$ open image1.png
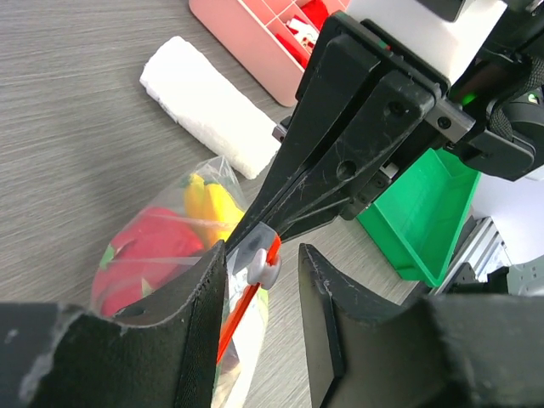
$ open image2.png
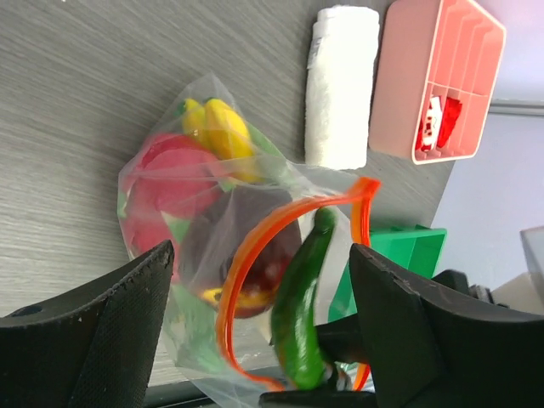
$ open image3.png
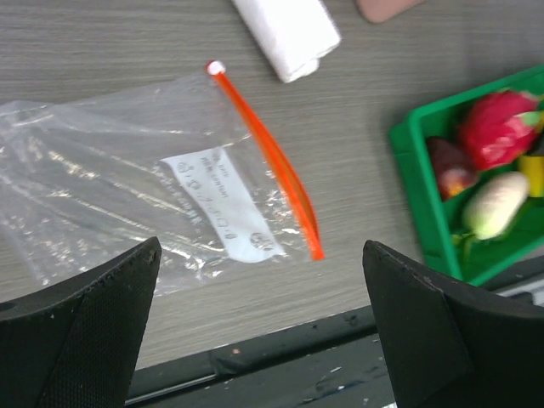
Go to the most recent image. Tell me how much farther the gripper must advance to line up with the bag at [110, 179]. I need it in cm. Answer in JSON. {"result_cm": 16.2}
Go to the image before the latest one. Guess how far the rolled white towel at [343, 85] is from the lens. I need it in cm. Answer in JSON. {"result_cm": 38.0}
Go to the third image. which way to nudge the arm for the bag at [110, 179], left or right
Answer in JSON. {"result": "left"}
